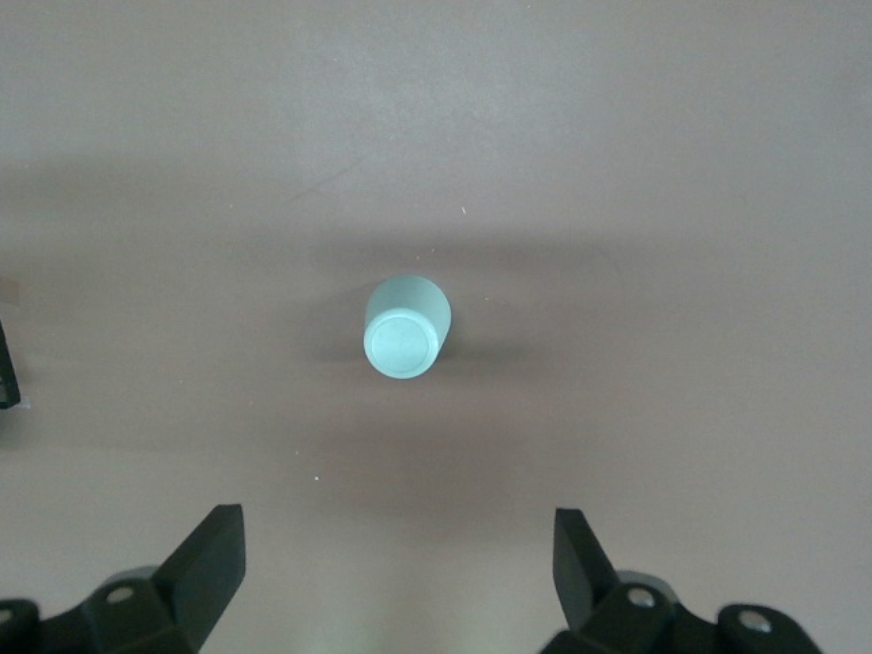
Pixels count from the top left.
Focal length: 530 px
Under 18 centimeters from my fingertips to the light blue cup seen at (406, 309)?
no
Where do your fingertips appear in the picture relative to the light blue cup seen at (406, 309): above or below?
below
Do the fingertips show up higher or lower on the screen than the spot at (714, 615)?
higher
